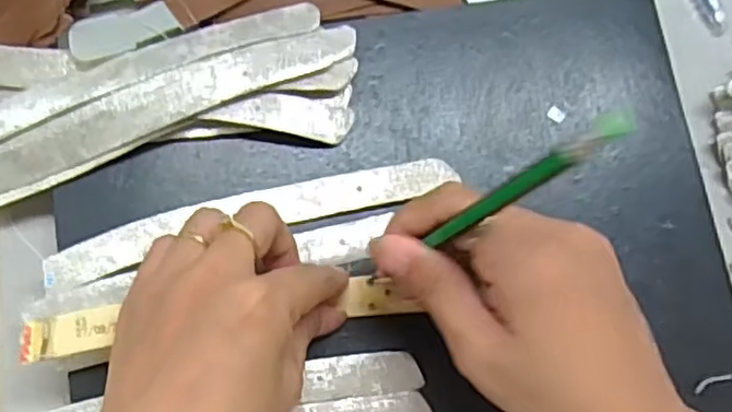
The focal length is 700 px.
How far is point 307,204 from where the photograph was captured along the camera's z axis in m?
0.33

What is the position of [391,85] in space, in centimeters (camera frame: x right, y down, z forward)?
(1.0, -5.7, 35.0)

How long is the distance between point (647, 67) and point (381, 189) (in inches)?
5.50

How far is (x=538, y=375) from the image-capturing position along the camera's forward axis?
255 millimetres

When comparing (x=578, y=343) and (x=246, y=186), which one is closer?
(x=578, y=343)

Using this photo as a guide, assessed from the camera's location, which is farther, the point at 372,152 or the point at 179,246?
the point at 372,152

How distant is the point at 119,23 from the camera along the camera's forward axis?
0.33 m

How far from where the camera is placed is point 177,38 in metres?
0.33

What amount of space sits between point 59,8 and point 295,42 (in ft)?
0.38

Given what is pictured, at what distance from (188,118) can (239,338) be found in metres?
0.13

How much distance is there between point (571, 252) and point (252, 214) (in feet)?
0.39

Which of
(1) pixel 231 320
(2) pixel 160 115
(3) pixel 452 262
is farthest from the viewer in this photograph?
(2) pixel 160 115

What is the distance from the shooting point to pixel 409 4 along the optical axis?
0.38 m

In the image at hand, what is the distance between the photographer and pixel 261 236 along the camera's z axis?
0.27 metres

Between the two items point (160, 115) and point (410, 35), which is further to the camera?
point (410, 35)

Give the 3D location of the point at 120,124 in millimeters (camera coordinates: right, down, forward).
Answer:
(-115, -39, 317)

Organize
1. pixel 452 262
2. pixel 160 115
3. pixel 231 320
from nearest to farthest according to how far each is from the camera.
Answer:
1. pixel 231 320
2. pixel 452 262
3. pixel 160 115

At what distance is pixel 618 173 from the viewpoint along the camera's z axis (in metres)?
0.36

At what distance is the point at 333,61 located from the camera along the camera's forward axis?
0.34m

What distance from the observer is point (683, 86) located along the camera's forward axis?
0.40m

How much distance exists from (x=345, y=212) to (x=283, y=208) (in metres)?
0.03

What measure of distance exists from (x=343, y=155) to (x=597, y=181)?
11.8 cm

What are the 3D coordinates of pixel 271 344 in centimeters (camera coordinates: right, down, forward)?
(-3.4, 4.9, 24.3)
